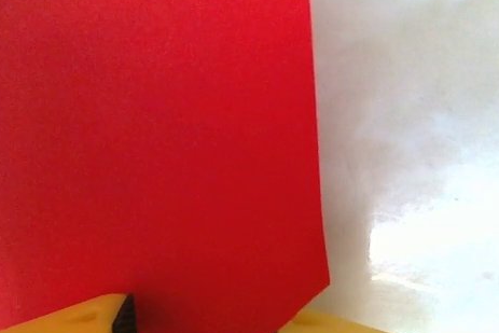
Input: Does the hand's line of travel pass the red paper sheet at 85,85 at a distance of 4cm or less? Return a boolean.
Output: false
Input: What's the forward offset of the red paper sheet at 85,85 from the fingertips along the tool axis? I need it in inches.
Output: 0.4in
